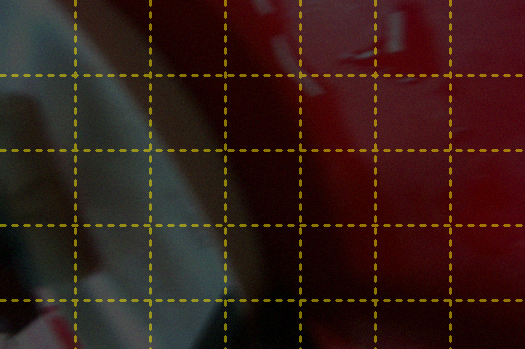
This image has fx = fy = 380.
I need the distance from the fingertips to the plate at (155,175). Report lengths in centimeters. 4.7
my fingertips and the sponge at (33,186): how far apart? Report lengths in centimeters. 12.6
